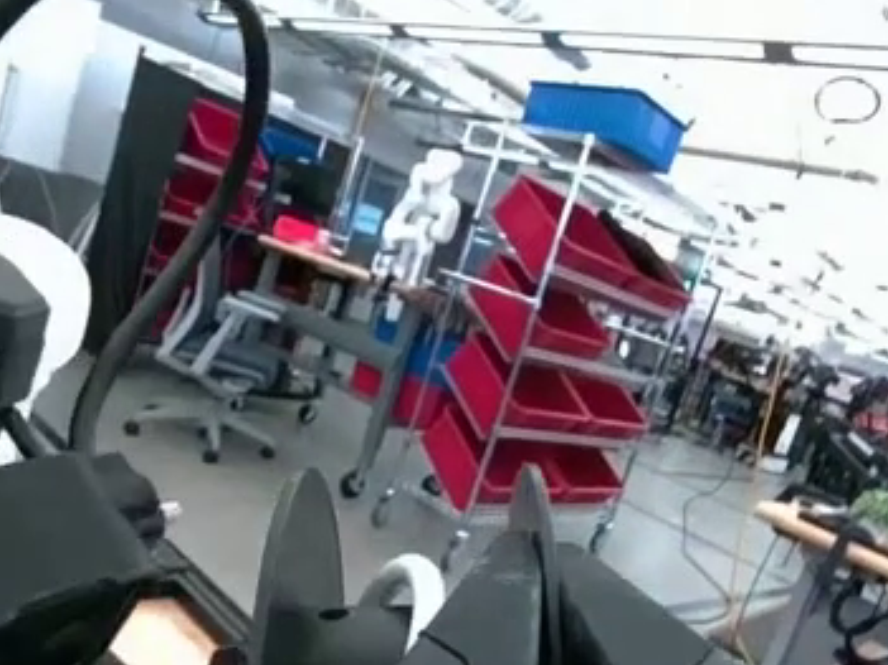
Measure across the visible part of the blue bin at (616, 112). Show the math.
Real size ≈ 62.2 cm
Edge pixels: (531, 87), (680, 144)
Apparent size = √((680 − 531)² + (144 − 87)²) = 160 px
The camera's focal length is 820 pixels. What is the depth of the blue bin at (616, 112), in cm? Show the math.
Depth = focal length × real size / apparent size = 820 × 62.2 / 160 = 318.8 cm
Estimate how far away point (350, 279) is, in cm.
389.3
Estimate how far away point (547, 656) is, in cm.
8.6
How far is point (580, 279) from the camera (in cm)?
320.7
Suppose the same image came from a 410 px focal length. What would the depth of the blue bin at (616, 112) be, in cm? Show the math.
Depth = focal length × real size / apparent size = 410 × 62.2 / 160 = 159.4 cm
